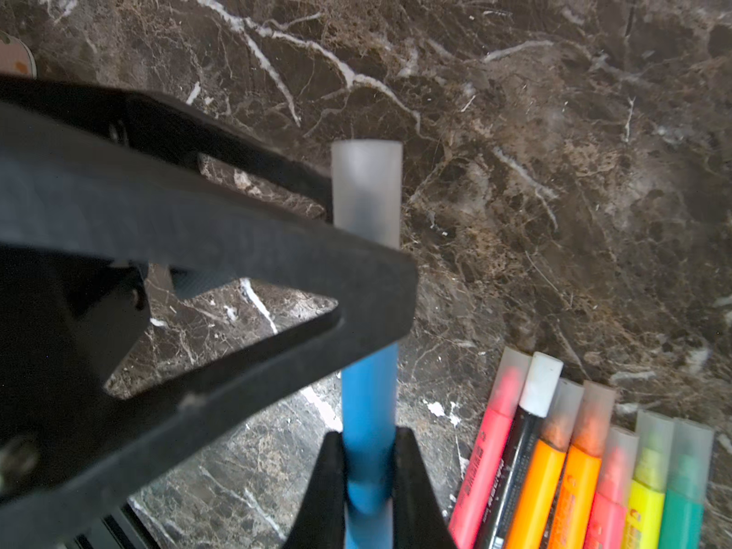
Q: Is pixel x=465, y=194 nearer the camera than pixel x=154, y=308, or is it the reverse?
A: pixel x=465, y=194
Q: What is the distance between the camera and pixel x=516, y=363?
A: 18.1cm
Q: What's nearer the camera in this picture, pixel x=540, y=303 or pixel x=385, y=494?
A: pixel x=385, y=494
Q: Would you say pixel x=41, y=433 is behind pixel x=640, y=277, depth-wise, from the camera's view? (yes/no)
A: no
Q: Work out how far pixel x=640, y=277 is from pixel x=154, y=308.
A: 32.8cm
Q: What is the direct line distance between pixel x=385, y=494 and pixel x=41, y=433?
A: 6.2cm
